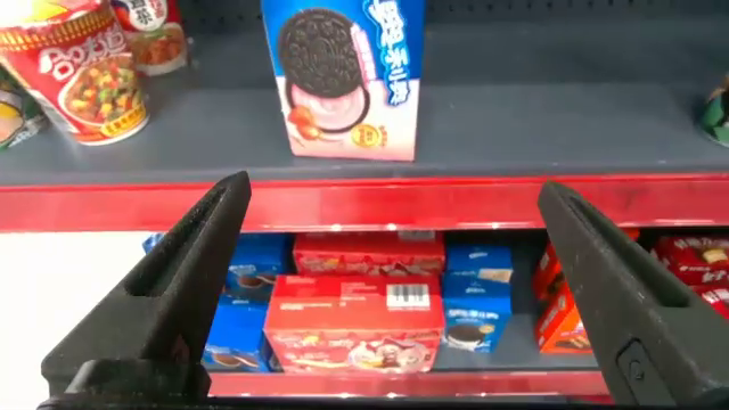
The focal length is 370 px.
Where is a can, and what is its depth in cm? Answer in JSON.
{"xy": [64, 47], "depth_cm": 25.1}
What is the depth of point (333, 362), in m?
0.530
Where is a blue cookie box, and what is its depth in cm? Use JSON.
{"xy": [236, 339], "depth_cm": 53.3}
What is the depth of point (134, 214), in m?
0.269
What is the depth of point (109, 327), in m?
0.070
